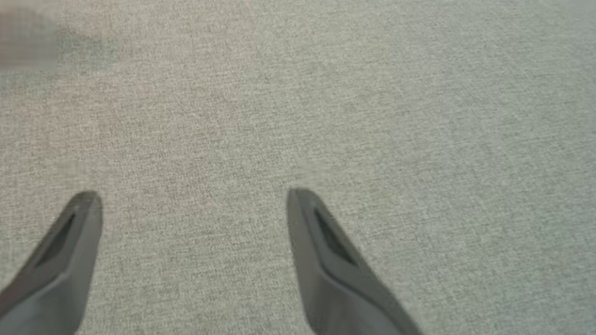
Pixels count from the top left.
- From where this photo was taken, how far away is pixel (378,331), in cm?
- Maybe 7.6cm.
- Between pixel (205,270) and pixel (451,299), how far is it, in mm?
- Straight line: 97mm.
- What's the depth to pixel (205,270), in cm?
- 18.3cm or so.
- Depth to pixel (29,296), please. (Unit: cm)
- Pixel (29,296) sits about 6.8cm away.
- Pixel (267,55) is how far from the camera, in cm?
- Somewhere near 26.4cm.
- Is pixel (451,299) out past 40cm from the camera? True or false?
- false
